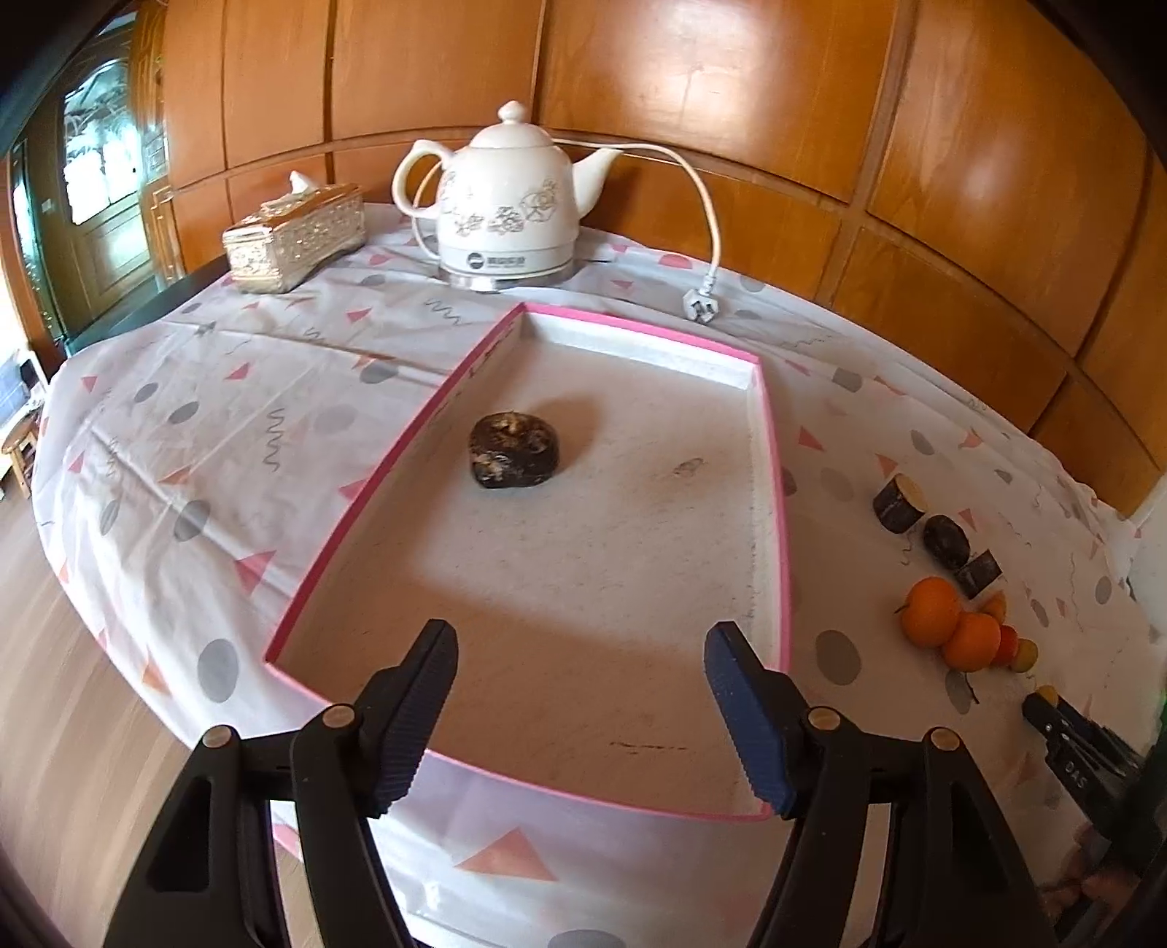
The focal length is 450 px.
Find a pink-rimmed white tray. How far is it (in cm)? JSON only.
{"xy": [767, 453], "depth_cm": 23.4}
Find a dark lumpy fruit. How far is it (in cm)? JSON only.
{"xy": [515, 451], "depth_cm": 21.4}
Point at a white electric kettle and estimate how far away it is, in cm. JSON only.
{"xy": [504, 201], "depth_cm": 33.0}
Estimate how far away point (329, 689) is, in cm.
14.9
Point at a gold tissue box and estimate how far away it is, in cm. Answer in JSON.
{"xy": [292, 238], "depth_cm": 36.6}
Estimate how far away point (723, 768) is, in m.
0.15
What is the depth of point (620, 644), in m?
0.18
